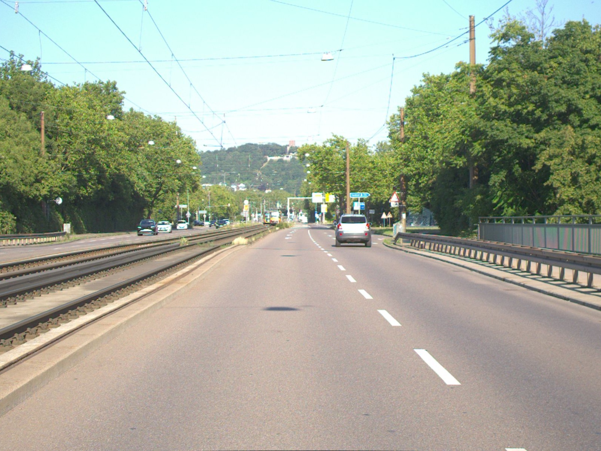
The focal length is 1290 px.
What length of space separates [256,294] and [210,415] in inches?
538

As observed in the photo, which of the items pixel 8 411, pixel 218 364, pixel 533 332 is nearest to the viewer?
pixel 8 411

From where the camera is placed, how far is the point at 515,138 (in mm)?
61760

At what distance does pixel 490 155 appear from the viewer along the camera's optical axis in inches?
2664

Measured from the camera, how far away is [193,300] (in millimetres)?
21675

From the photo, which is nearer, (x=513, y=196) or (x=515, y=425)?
(x=515, y=425)

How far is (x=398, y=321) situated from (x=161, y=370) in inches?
242

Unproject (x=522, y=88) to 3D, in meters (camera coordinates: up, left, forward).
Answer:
(6.31, -10.30, 59.78)

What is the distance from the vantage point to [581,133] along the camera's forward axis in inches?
2225

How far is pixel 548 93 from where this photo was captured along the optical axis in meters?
58.0

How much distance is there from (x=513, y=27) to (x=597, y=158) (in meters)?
10.1

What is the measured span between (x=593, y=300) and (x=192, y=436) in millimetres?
14371

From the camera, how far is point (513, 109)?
6068 cm

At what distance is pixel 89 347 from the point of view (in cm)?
1284

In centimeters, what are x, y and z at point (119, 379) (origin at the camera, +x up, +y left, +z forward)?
(-137, 162, 1151)

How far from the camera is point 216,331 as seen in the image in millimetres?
16206

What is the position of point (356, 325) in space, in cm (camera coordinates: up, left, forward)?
(-132, -74, 1702)

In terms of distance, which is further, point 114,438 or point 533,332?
point 533,332

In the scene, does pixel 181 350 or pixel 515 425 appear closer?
pixel 515 425

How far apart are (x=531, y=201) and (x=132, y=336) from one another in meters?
54.3

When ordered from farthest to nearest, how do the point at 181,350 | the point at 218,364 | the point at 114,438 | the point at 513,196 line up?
the point at 513,196
the point at 181,350
the point at 218,364
the point at 114,438

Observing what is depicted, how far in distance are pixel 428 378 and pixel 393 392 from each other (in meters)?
1.06

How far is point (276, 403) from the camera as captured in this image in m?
10.2
